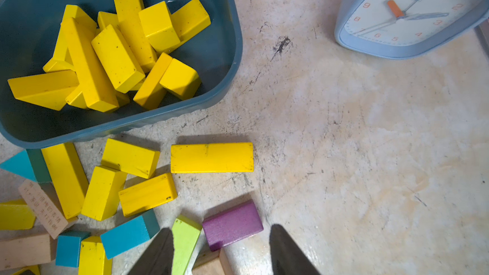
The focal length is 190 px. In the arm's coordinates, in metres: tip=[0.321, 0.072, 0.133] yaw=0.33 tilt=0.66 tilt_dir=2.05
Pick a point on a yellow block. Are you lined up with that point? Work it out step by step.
Yellow block: at (224, 157)
Going straight down, the gripper lands at: (232, 204)
Offset right in the image ≈ -0.008 m
Offset up in the image ≈ 0.047 m
Image right, in the arm's axes = (cos(yaw), sin(yaw)) = (cos(0.33), sin(0.33)) = (0.946, 0.324)
Image up, in the arm's axes = (-sin(yaw), cos(yaw)) = (-0.324, 0.946)
Move = offset right × image right + offset up × image up = -0.008 × (0.946, 0.324) + 0.047 × (-0.324, 0.946) = (-0.023, 0.042) m
Target = tip + move = (0.321, 0.072) + (-0.023, 0.042) = (0.298, 0.114) m
Length of the move = √((-0.023)² + 0.042²) = 0.048 m
Lined up (within 0.02 m)? 0.048 ≥ 0.02, so no
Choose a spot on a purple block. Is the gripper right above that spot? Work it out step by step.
Purple block: at (233, 224)
Going straight down, the gripper lands at: (232, 204)
Offset right in the image ≈ 0.001 m
Offset up in the image ≈ -0.017 m
Image right, in the arm's axes = (cos(yaw), sin(yaw)) = (cos(0.33), sin(0.33)) = (0.946, 0.324)
Image up, in the arm's axes = (-sin(yaw), cos(yaw)) = (-0.324, 0.946)
Move = offset right × image right + offset up × image up = 0.001 × (0.946, 0.324) + (-0.017) × (-0.324, 0.946) = (0.006, -0.016) m
Target = tip + move = (0.321, 0.072) + (0.006, -0.016) = (0.327, 0.056) m
Length of the move = √(0.006² + (-0.016)²) = 0.017 m
Lined up (within 0.02 m)? 0.017 < 0.02, so yes
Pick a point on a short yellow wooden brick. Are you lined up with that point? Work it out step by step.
Short yellow wooden brick: at (107, 183)
Going straight down, the gripper lands at: (232, 204)
Offset right in the image ≈ -0.134 m
Offset up in the image ≈ 0.019 m
Image right, in the arm's axes = (cos(yaw), sin(yaw)) = (cos(0.33), sin(0.33)) = (0.946, 0.324)
Image up, in the arm's axes = (-sin(yaw), cos(yaw)) = (-0.324, 0.946)
Move = offset right × image right + offset up × image up = -0.134 × (0.946, 0.324) + 0.019 × (-0.324, 0.946) = (-0.133, -0.025) m
Target = tip + move = (0.321, 0.072) + (-0.133, -0.025) = (0.188, 0.047) m
Length of the move = √((-0.133)² + (-0.025)²) = 0.135 m
Lined up (within 0.02 m)? 0.135 ≥ 0.02, so no
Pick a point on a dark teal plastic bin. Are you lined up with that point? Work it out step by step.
Dark teal plastic bin: at (27, 14)
Going straight down, the gripper lands at: (232, 204)
Offset right in the image ≈ -0.224 m
Offset up in the image ≈ 0.190 m
Image right, in the arm's axes = (cos(yaw), sin(yaw)) = (cos(0.33), sin(0.33)) = (0.946, 0.324)
Image up, in the arm's axes = (-sin(yaw), cos(yaw)) = (-0.324, 0.946)
Move = offset right × image right + offset up × image up = -0.224 × (0.946, 0.324) + 0.190 × (-0.324, 0.946) = (-0.273, 0.107) m
Target = tip + move = (0.321, 0.072) + (-0.273, 0.107) = (0.048, 0.179) m
Length of the move = √((-0.273)² + 0.107²) = 0.293 m
Lined up (within 0.02 m)? 0.293 ≥ 0.02, so no
